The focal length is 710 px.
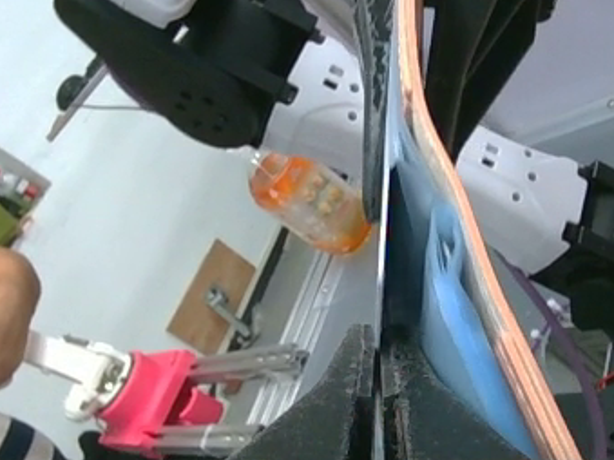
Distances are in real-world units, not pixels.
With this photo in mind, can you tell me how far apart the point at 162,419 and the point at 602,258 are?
30.07 inches

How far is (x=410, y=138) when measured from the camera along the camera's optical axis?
127 mm

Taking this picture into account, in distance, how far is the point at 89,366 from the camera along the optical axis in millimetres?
1060

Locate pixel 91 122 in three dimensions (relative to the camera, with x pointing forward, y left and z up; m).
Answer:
(2.798, 0.805, 0.404)

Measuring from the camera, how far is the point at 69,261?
2.657m

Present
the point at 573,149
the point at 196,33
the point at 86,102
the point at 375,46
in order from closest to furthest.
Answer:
the point at 375,46 → the point at 196,33 → the point at 573,149 → the point at 86,102

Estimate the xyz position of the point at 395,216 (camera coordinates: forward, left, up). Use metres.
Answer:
(0.133, -0.017, 0.002)

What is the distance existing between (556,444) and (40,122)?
9.211 feet

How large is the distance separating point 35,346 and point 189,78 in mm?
778

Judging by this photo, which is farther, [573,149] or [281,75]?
[573,149]

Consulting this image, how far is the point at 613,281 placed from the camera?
1.410 feet

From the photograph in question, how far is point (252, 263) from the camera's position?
308.0 cm

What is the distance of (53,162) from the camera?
8.844 feet

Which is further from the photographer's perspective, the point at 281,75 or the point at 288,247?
the point at 288,247

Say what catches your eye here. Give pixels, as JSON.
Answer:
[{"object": "blue pocket", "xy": [446, 303]}, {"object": "thin credit card", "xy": [381, 241]}]

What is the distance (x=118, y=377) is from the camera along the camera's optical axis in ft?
3.495

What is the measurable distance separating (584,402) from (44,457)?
0.843 meters

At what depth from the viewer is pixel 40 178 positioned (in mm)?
2669
